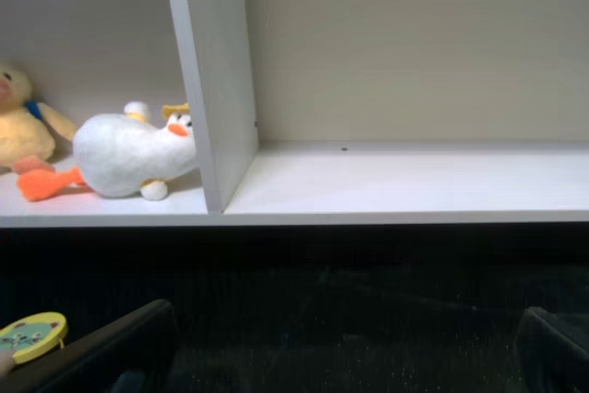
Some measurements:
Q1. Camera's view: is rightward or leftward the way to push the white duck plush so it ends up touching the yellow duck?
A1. leftward

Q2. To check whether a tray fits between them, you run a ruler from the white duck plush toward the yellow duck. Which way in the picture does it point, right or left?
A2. left

